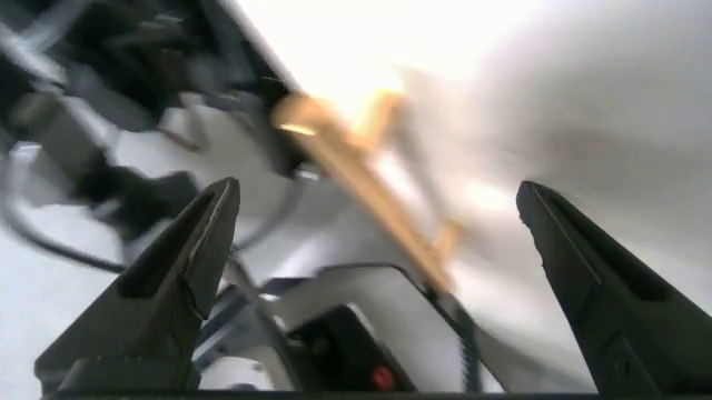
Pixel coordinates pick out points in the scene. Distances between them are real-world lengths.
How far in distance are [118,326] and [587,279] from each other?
10.2 centimetres

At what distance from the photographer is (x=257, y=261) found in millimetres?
923

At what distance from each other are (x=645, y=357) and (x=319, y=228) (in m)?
0.894

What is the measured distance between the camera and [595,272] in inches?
3.30

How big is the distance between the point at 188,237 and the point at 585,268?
0.098 metres

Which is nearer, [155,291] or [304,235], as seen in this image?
[155,291]

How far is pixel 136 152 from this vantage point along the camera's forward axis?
0.633 m

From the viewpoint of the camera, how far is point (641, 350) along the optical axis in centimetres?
7.0

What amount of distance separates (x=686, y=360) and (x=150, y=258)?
0.108m

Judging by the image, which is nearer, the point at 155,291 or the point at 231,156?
the point at 155,291

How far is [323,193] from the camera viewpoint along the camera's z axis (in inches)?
34.96

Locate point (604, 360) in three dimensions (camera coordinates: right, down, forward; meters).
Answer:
(0.056, 0.036, 0.081)

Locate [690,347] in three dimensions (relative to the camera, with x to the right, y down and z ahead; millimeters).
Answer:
(60, 27, 66)

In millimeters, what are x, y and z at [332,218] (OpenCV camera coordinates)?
(-59, 51, 951)

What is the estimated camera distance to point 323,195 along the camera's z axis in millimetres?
888

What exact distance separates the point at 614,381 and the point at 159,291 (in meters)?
0.099

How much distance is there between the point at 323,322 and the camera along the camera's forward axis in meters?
0.611

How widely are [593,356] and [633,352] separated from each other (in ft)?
0.050

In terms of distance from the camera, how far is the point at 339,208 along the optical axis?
3.090 ft

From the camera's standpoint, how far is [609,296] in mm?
79
